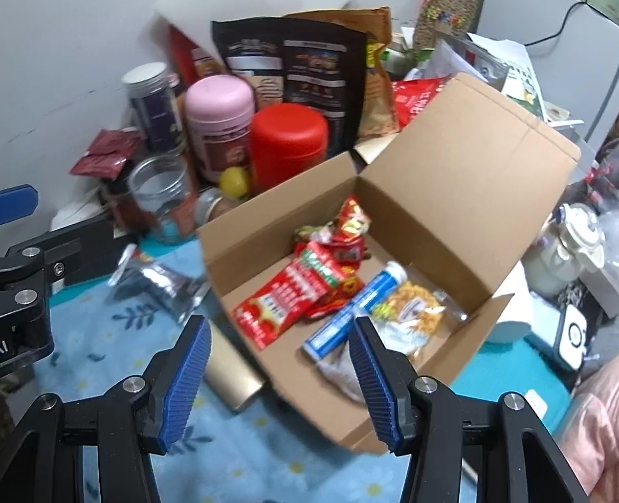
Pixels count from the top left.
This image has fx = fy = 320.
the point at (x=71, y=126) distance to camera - 35.9 centimetres
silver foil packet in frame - Yep
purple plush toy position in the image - Not in frame
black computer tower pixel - No black computer tower visible
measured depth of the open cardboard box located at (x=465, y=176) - 35.1 centimetres
